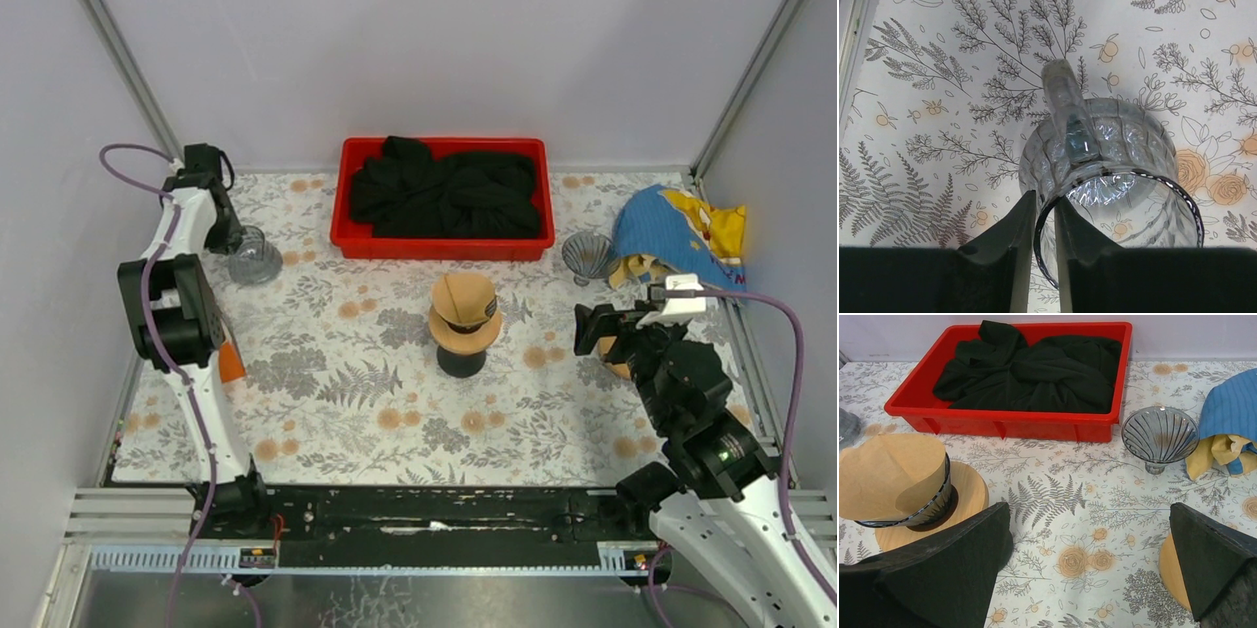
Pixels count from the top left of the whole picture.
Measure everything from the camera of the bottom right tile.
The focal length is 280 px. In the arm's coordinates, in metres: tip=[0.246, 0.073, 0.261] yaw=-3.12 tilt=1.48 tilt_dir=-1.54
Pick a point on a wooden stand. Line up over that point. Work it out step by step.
Wooden stand: pixel (969, 492)
Spot straight below the gripper: (1113, 602)
Gap right in the picture ≈ -0.145 m
Gap up in the picture ≈ 0.088 m
Picture right, in the arm's axes = (cos(yaw), sin(yaw)) = (cos(-3.12), sin(-3.12)) = (-1.000, -0.022)
Picture up, in the arm's axes = (-sin(yaw), cos(yaw)) = (0.022, -1.000)
Move = gap right * picture right + gap up * picture up = -0.145 * (-1.000, -0.022) + 0.088 * (0.022, -1.000) = (0.147, -0.085) m
Goal = tip + move = (0.246, 0.073) + (0.147, -0.085) = (0.393, -0.012) m
Length of the move = sqrt(0.147^2 + (-0.085)^2) = 0.170 m
Already lined up (within 0.02 m)? 0.170 >= 0.02, so no
